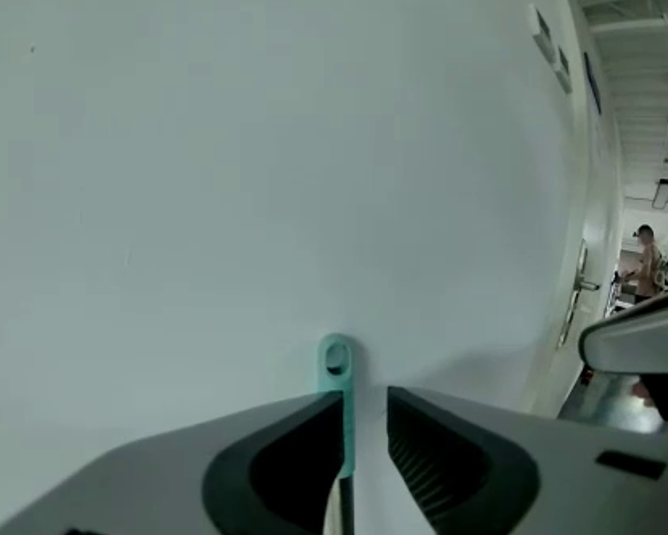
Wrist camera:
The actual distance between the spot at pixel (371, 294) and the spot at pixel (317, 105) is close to 116 mm.
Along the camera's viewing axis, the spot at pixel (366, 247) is 147 mm out.
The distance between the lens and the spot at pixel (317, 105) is 118 mm.
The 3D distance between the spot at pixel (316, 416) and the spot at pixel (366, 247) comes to 99 mm.
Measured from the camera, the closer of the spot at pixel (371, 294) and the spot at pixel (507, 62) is the spot at pixel (371, 294).
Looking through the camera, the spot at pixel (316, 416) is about 76 mm away.
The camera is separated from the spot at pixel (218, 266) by 110 mm.
